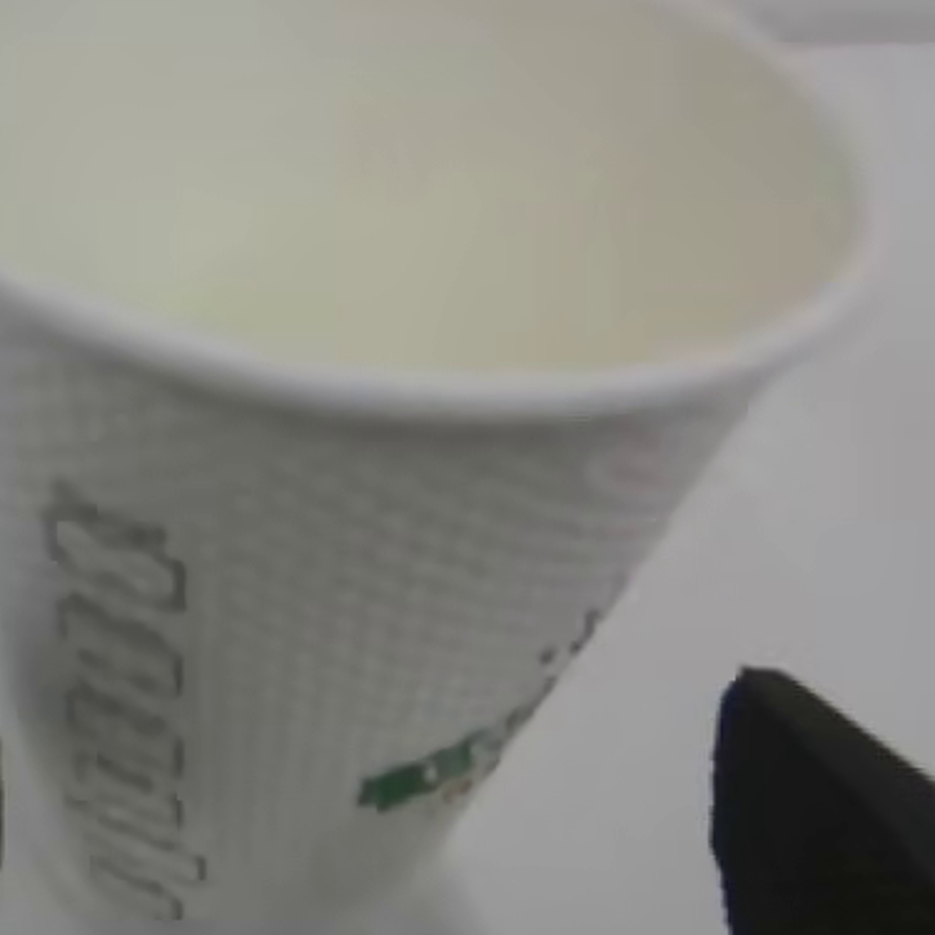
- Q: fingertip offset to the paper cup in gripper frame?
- 0.6 centimetres to the left, 3.3 centimetres up and 1.7 centimetres back from the fingertips.
